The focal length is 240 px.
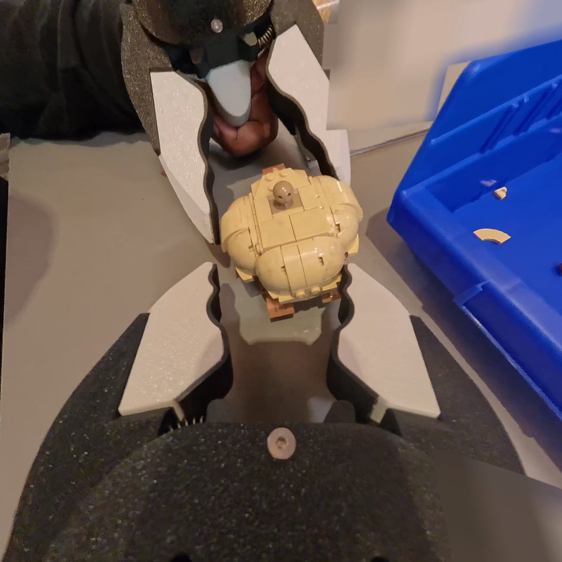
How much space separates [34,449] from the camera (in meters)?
0.151

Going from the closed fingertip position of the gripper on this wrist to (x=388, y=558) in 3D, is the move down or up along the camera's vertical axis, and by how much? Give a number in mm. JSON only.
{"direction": "down", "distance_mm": 53}

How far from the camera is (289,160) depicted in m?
0.221

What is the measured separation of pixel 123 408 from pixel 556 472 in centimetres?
19.6

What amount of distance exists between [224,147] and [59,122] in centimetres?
21.4

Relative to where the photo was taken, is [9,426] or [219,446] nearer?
[219,446]

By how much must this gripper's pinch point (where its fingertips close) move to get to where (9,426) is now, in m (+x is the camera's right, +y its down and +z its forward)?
(-0.182, 0.107, 0.014)

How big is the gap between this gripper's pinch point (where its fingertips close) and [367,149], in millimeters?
151

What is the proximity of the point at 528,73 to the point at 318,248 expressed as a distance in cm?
11.3

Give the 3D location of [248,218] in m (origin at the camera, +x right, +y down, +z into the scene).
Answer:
(-0.017, -0.033, 0.123)

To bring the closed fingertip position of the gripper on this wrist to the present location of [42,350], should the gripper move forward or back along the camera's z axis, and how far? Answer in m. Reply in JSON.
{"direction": "forward", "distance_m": 0.033}

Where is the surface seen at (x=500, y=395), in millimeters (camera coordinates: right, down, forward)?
(123, 64, 132)

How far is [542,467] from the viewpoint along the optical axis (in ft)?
0.389

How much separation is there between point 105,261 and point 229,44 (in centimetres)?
18.1

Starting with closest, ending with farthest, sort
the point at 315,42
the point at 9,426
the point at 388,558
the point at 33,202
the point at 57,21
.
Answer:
the point at 388,558, the point at 315,42, the point at 9,426, the point at 57,21, the point at 33,202

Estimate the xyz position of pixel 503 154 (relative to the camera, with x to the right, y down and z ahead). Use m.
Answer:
(0.134, -0.076, 0.142)

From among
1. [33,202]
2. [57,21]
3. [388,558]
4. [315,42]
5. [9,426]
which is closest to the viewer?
[388,558]

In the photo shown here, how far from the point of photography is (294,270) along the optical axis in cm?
11.1

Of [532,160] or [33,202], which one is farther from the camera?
[33,202]

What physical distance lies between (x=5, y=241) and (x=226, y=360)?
0.308 m

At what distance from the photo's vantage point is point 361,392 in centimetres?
6.6

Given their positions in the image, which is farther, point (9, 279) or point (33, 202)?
point (33, 202)

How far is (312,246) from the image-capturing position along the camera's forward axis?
4.36 inches

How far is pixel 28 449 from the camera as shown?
15.1 cm

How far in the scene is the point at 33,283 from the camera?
0.202m

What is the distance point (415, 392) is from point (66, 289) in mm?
252

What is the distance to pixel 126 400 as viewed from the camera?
0.199ft
